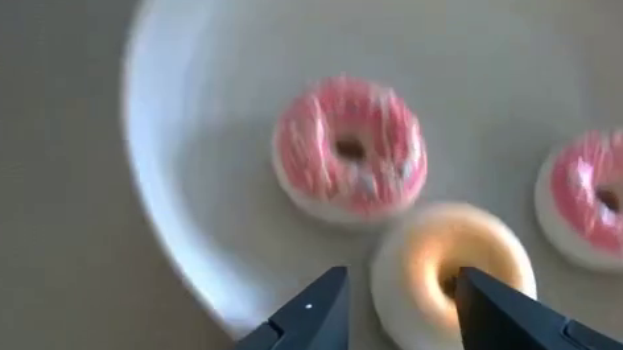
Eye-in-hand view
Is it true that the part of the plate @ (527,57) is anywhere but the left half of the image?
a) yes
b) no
a)
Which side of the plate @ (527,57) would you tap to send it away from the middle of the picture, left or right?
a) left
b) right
a)
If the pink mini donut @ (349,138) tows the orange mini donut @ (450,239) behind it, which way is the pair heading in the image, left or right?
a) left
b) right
a)
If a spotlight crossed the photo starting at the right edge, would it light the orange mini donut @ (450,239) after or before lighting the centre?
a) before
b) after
a)
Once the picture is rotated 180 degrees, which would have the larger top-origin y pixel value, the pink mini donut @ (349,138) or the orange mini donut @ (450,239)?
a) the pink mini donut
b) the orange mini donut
a)
